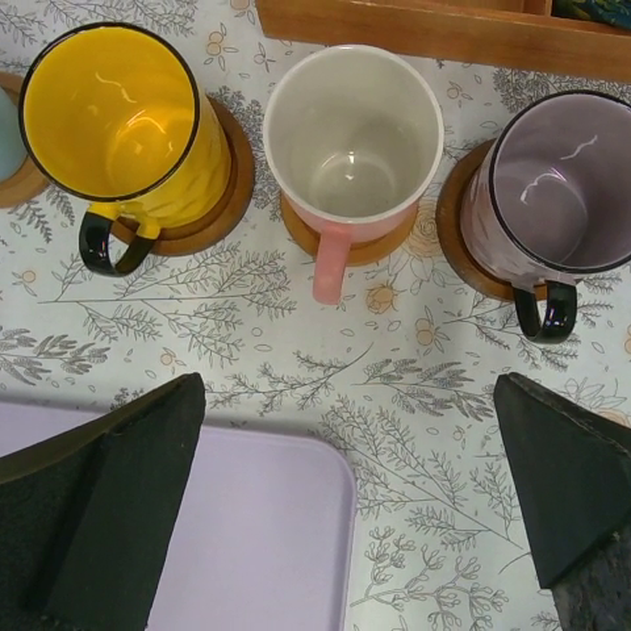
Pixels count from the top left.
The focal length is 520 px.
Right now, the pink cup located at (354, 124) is 196 mm from the gripper tips.
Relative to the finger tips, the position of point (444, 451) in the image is lower.
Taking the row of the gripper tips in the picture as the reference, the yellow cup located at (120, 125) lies above it.
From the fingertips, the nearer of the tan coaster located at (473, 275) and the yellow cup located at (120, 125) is the tan coaster.
